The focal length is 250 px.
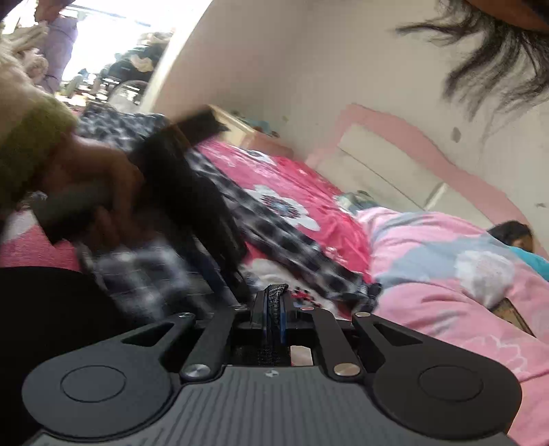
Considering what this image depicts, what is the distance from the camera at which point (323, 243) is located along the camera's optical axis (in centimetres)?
63.9

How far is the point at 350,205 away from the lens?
1048 millimetres

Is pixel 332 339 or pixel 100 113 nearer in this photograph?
pixel 332 339

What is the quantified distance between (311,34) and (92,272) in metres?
2.090

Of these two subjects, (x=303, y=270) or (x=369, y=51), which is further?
(x=369, y=51)

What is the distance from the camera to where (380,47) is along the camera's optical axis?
121.5 centimetres

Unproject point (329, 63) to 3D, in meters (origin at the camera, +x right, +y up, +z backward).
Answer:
(0.392, 1.174, -1.442)

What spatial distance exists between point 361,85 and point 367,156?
513mm

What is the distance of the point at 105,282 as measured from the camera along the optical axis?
222 millimetres

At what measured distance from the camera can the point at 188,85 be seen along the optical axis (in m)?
1.486

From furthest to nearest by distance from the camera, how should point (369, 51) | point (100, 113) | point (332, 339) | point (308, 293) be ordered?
point (369, 51) > point (100, 113) > point (308, 293) > point (332, 339)

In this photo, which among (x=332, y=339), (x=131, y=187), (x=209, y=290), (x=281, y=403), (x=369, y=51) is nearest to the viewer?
(x=281, y=403)

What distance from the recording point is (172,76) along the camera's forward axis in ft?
4.517

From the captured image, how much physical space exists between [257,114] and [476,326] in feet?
6.443

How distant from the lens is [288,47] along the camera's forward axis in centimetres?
162.8

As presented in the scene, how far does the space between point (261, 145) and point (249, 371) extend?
1475mm

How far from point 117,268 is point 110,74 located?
2.068 meters

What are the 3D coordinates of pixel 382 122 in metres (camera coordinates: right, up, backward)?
(0.608, 0.621, -1.234)

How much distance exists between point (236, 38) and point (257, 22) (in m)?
0.218

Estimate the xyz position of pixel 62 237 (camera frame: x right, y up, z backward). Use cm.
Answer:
(-16.7, -0.3, -15.3)

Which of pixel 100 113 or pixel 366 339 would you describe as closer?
pixel 366 339

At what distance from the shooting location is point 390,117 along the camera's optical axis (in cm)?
121.0

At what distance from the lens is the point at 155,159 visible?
184mm
